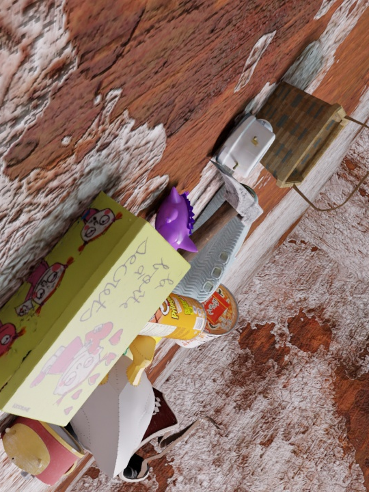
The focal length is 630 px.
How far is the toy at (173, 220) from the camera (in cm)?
83.0
